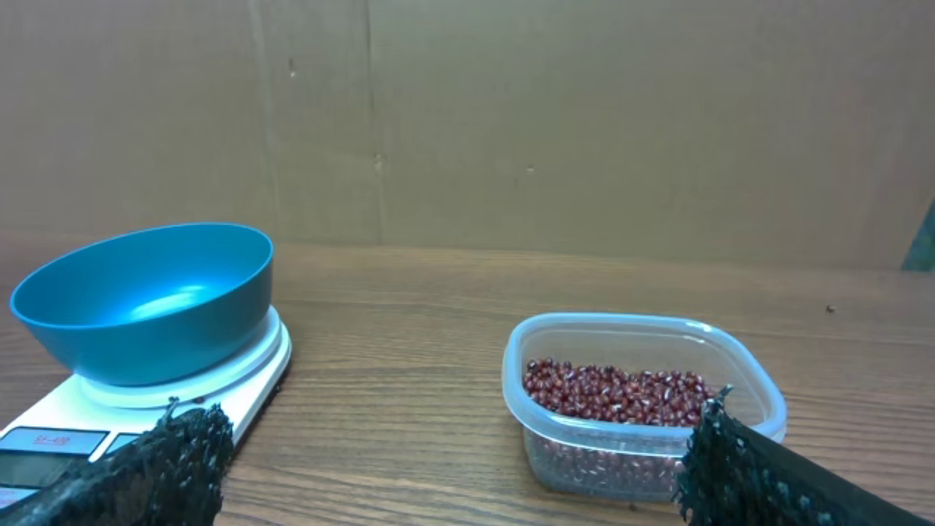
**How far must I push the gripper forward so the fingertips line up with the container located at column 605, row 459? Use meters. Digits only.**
0.120

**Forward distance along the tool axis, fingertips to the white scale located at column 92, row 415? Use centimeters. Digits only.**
17.4

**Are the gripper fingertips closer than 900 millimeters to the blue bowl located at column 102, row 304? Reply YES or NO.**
YES

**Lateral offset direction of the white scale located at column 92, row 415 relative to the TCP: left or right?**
left

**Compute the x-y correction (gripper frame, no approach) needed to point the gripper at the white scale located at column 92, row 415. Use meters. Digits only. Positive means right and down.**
[-0.254, 0.158]

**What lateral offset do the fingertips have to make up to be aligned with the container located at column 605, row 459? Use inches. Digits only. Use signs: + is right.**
3.0

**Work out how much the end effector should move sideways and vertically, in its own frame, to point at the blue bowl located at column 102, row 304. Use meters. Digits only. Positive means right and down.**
[-0.296, 0.121]

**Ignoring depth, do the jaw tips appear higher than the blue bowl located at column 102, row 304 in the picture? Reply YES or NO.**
NO

